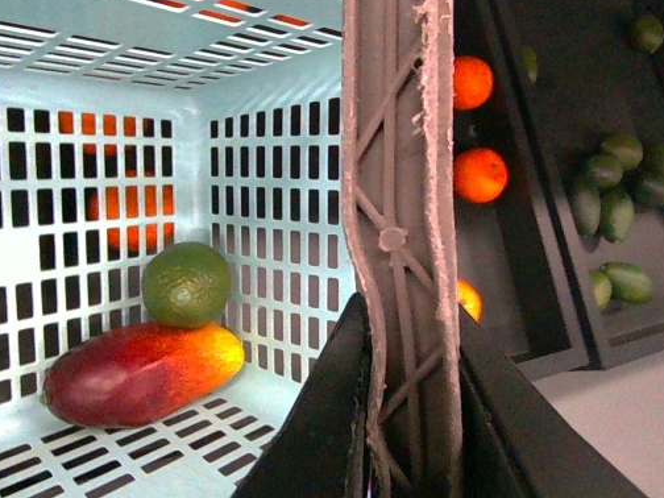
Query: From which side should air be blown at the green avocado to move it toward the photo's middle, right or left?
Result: left
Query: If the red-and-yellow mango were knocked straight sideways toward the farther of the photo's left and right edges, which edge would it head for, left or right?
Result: right
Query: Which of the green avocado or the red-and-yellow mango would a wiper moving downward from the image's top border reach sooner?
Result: the green avocado
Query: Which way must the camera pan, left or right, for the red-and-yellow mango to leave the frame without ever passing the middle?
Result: right
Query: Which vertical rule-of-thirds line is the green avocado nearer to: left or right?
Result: left
